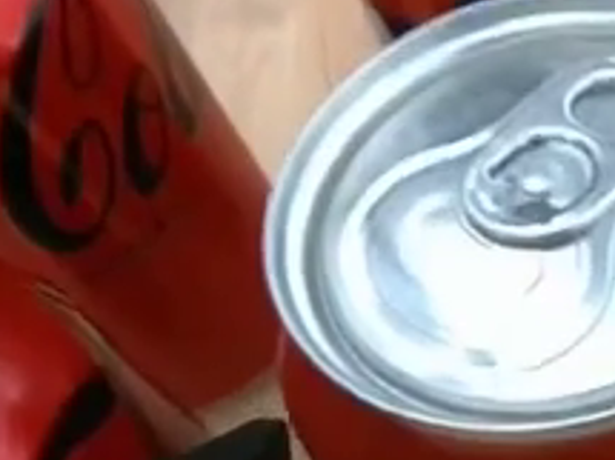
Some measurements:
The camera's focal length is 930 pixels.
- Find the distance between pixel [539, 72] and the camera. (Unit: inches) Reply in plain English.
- The camera is 3.8 inches from pixel [539, 72].
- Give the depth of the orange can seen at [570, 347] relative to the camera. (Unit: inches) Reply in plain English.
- 3.1 inches from the camera.
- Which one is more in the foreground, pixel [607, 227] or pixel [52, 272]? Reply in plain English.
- The nearer one is pixel [607, 227].
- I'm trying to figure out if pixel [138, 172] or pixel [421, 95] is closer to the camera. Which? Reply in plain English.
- Pixel [421, 95] is closer to the camera.
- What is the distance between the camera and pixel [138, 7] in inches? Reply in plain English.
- Roughly 7.7 inches from the viewpoint.
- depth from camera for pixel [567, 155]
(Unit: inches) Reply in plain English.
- Estimated at 3.5 inches.
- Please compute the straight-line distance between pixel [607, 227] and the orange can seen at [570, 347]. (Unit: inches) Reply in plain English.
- That's roughly 0.5 inches.
